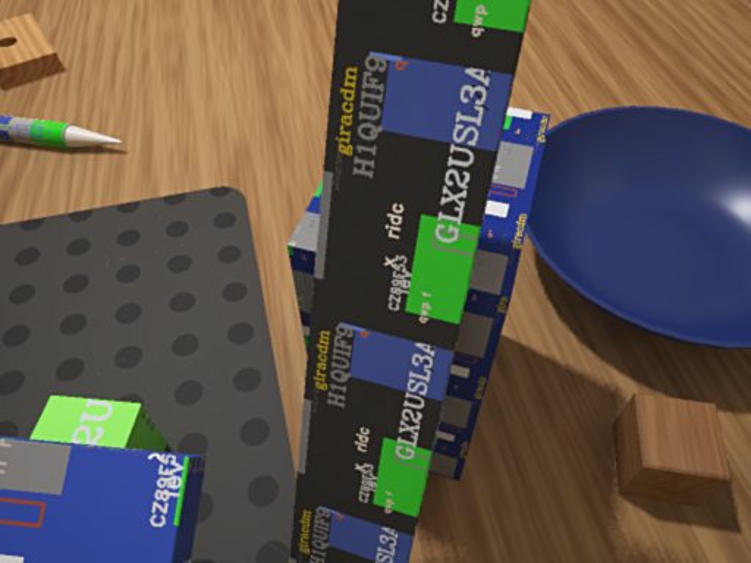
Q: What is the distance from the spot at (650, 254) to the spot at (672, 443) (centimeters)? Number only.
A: 14.1
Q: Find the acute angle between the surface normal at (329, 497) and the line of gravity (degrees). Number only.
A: 65
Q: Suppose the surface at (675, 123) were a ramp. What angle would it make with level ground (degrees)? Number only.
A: 59
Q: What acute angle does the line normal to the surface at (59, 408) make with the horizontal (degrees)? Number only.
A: 90
